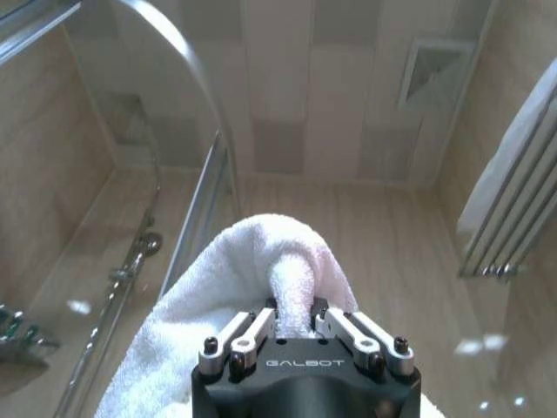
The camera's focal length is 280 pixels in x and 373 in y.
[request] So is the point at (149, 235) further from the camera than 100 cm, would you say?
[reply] Yes
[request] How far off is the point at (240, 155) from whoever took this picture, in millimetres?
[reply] Its depth is about 1690 mm.
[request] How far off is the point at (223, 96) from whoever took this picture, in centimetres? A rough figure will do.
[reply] I'd say 150 cm.
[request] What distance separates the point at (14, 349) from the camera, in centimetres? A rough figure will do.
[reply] It's 108 cm away.
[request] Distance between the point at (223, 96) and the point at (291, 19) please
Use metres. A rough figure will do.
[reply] ~0.46 m
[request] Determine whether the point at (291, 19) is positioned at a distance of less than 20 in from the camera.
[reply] No
